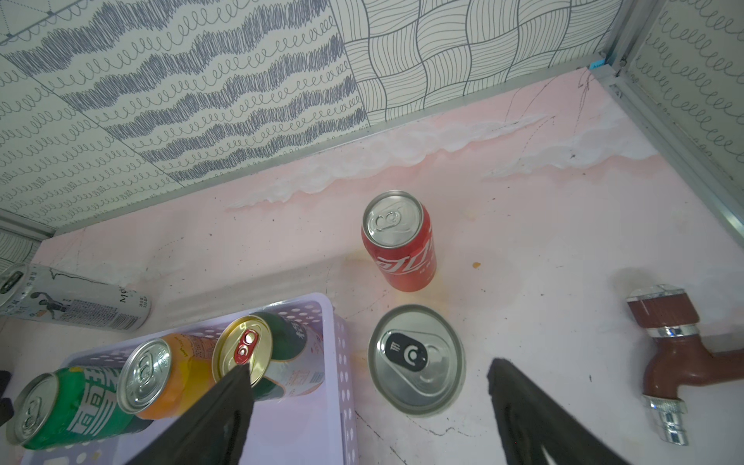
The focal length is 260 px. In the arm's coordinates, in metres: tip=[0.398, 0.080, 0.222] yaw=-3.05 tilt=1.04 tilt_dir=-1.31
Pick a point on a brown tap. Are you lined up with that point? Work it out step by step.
Brown tap: pixel (675, 347)
Spot straight below the gripper: (399, 385)
Error right in the image ≈ 0.206 m
Error up in the image ≈ 0.030 m
Image right, in the arm's axes = (cos(yaw), sin(yaw)) = (cos(-3.05), sin(-3.05)) = (-0.996, -0.091)
Image up, in the arm's axes = (-sin(yaw), cos(yaw)) = (0.091, -0.996)
Move = error right × image right + error up × image up = 0.206 × (-0.996, -0.091) + 0.030 × (0.091, -0.996) = (-0.202, -0.049) m
Target = tip + move = (0.398, 0.080) + (-0.202, -0.049) = (0.196, 0.031) m
Distance to move = √((-0.202)² + (-0.049)²) = 0.208 m
Lined up (within 0.02 m)? 0.208 ≥ 0.02, so no
